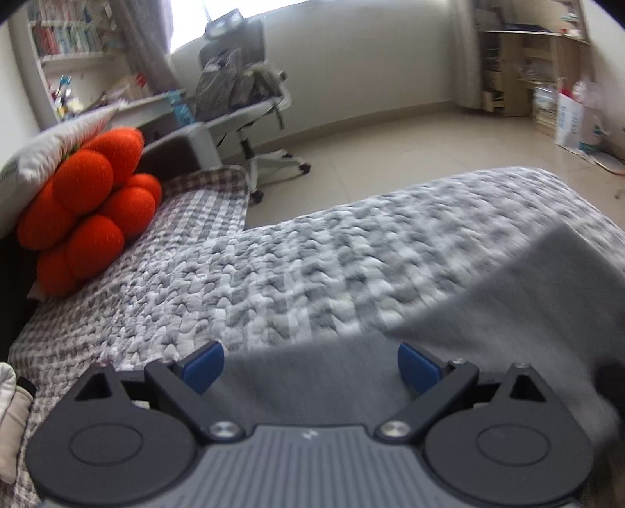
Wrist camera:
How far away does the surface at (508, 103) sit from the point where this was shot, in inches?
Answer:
59.6
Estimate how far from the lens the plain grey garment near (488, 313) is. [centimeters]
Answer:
14.4
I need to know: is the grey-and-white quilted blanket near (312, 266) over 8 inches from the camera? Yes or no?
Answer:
Yes
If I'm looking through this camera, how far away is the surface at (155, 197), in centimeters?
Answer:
57.0
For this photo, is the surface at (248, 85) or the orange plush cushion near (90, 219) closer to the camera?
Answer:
orange plush cushion near (90, 219)
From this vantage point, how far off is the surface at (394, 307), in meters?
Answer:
0.207
